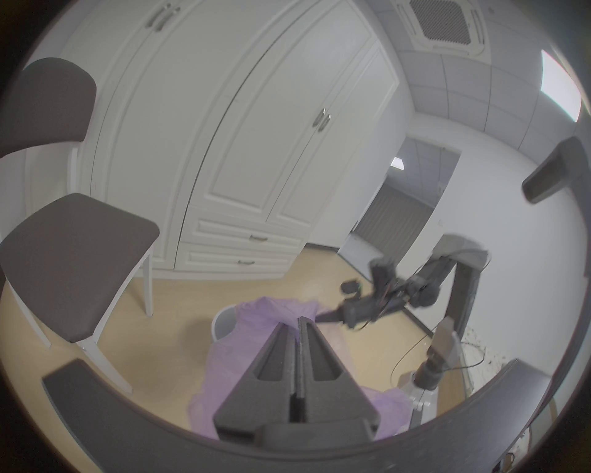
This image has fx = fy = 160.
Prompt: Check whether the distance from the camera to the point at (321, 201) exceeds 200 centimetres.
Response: Nope

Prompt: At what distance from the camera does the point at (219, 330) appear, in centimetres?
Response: Approx. 51.1 centimetres

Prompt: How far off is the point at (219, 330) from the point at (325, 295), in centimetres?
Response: Approx. 102.6 centimetres

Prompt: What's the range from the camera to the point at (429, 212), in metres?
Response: Approx. 4.810 metres

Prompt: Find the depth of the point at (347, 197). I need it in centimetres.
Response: Approx. 211.3 centimetres

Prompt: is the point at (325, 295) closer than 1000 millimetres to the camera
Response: Nope

